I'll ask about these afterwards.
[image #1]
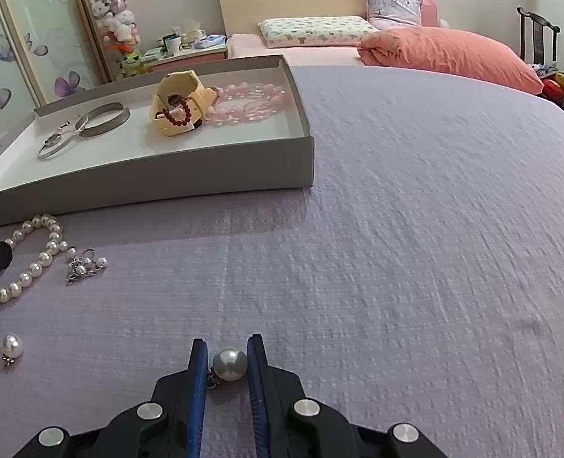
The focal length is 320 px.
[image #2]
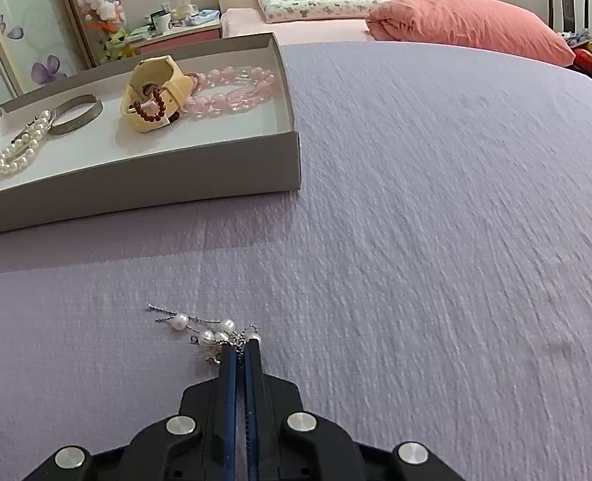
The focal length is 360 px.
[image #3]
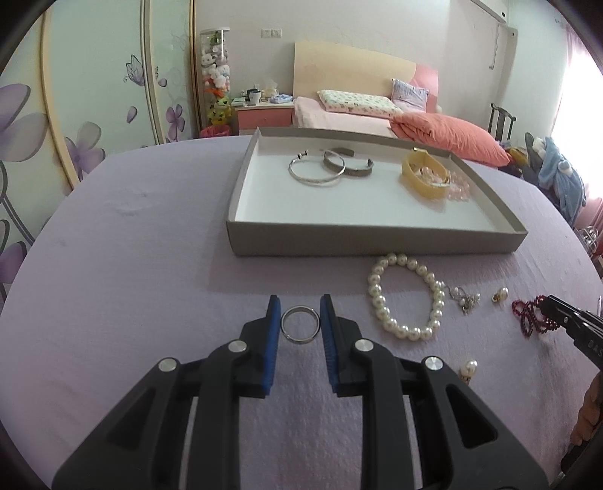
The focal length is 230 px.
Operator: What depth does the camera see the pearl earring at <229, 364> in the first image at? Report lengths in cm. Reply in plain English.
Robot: 11.2 centimetres from the camera.
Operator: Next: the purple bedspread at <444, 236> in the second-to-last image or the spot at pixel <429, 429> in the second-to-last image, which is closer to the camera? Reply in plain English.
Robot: The spot at pixel <429, 429> in the second-to-last image sits closer.
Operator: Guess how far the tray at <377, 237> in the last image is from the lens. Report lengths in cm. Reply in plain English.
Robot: 16.7 centimetres, roughly.
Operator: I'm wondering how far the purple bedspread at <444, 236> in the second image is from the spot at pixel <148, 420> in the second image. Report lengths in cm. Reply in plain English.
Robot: Best guess: 15.2 centimetres.
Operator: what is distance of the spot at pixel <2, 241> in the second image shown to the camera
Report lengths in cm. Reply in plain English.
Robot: I'd say 17.8 centimetres.
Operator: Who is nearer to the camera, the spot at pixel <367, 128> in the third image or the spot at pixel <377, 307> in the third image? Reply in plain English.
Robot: It looks like the spot at pixel <377, 307> in the third image is nearer.
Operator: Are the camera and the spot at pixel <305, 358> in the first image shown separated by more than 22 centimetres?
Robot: no
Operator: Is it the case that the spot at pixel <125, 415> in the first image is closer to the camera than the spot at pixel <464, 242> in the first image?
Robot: yes
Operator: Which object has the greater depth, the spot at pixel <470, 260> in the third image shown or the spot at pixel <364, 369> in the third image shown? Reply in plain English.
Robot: The farther one is the spot at pixel <470, 260> in the third image shown.
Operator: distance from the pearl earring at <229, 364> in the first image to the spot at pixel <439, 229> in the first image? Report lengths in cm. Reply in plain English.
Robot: About 13.7 centimetres.
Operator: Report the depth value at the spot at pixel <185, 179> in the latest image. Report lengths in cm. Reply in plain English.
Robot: Roughly 25.6 centimetres from the viewpoint.
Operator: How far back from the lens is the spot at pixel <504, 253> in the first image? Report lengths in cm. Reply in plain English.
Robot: I'd say 16.0 centimetres.
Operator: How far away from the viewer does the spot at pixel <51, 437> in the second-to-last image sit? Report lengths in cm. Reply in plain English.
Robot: I'd estimate 10.0 centimetres.
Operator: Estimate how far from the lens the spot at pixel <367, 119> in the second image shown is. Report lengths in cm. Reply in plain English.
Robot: Depth: 24.1 centimetres.
